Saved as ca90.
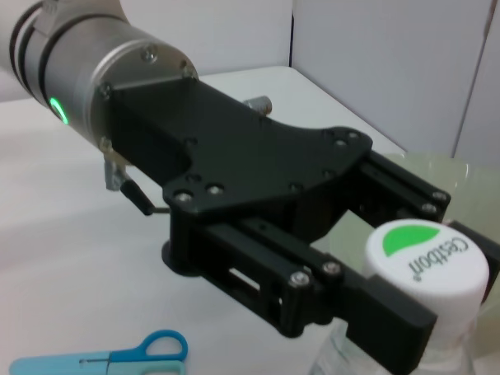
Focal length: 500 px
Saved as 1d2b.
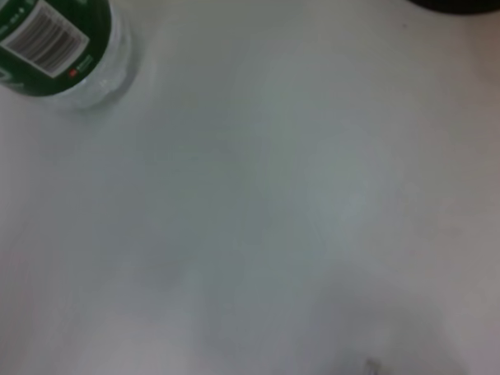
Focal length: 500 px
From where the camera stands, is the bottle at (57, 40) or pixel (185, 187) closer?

The bottle at (57, 40).

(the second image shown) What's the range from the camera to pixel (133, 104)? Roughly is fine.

0.23m.

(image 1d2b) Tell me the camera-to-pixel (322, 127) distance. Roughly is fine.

0.21m.

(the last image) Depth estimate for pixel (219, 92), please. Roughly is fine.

0.22m.

